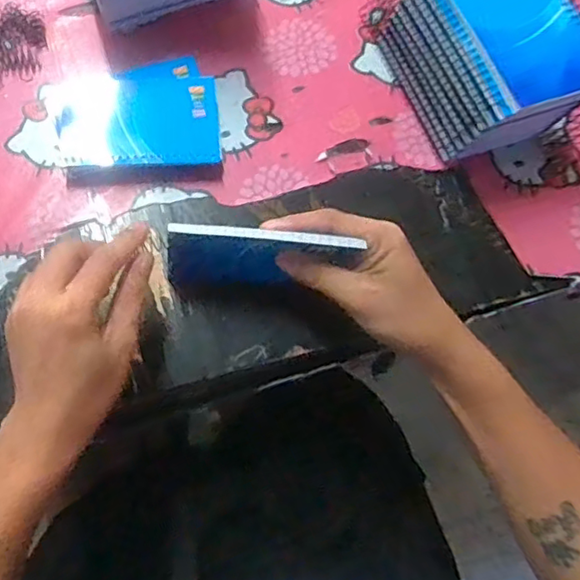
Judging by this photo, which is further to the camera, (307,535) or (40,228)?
(307,535)

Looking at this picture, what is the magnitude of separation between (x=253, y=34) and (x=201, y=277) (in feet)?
0.80

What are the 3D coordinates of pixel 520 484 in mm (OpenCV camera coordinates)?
(135, 116, 449)

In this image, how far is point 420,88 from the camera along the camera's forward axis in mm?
522

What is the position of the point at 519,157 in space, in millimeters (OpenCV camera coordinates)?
(184, -118, 548)

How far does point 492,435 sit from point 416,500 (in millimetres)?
257

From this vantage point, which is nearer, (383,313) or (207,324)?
(383,313)

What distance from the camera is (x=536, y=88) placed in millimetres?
452

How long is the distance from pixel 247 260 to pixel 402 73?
22.6cm

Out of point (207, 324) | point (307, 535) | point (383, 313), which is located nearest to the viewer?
point (383, 313)

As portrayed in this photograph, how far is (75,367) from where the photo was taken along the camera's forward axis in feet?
1.10

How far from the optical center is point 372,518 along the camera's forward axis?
61.6 cm

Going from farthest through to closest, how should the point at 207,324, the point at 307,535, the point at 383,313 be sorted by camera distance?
the point at 307,535 > the point at 207,324 > the point at 383,313

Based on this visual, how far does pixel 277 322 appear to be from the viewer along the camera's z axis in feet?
1.55

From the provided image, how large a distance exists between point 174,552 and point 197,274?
24.9cm

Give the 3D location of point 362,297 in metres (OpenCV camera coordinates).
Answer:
(0.041, 0.000, 0.419)

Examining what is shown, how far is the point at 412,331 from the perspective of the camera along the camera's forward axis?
423mm

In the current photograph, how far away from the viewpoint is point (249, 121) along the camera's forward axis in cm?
51.2

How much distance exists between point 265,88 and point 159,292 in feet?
0.69

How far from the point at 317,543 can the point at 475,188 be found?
1.112 feet

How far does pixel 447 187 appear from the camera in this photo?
0.53 meters

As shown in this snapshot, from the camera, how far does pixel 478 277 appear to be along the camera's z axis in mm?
519
